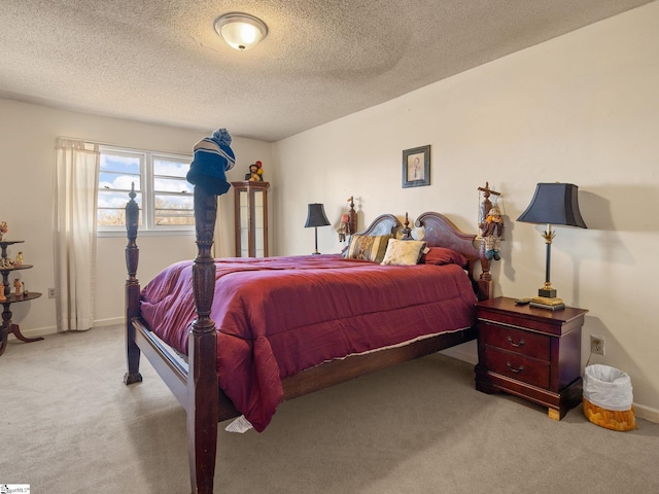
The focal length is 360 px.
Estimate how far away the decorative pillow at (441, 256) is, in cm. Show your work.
Edge pixels: (421, 257), (468, 261)
Real size ≈ 39.0 cm
Size in the image = √((468 − 421)² + (261 − 257)²) = 47 px
Distance = focal length × real size / size in the image = 360 × 39.0 / 47 = 298.7 cm
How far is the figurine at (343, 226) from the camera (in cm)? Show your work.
Edge pixels: (343, 214), (342, 242)
Real size ≈ 34.3 cm
Size in the image = √((343 − 342)² + (242 − 214)²) = 28 px
Distance = focal length × real size / size in the image = 360 × 34.3 / 28 = 441.0 cm
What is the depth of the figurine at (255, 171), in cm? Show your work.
Edge pixels: (256, 161), (256, 181)
Real size ≈ 30.3 cm
Size in the image = 181 − 161 = 20 px
Distance = focal length × real size / size in the image = 360 × 30.3 / 20 = 545.4 cm
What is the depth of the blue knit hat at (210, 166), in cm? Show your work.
Edge pixels: (219, 128), (219, 195)
Real size ≈ 27.1 cm
Size in the image = 195 − 128 = 67 px
Distance = focal length × real size / size in the image = 360 × 27.1 / 67 = 145.6 cm
